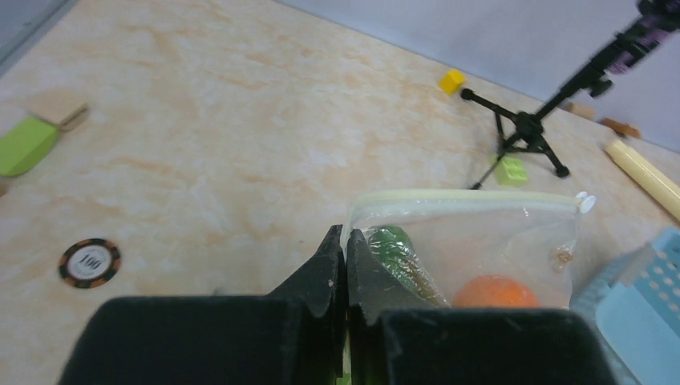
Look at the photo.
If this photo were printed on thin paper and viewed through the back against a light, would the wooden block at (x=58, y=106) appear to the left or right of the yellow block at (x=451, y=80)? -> right
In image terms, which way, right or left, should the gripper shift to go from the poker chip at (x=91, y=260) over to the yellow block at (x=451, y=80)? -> right
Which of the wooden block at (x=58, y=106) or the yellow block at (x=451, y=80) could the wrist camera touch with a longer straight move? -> the yellow block
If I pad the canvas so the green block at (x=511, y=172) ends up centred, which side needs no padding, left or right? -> left
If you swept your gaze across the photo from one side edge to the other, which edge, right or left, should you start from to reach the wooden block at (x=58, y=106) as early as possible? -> left
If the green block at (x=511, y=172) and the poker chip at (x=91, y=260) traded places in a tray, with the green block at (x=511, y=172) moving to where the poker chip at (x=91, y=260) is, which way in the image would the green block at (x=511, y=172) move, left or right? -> left
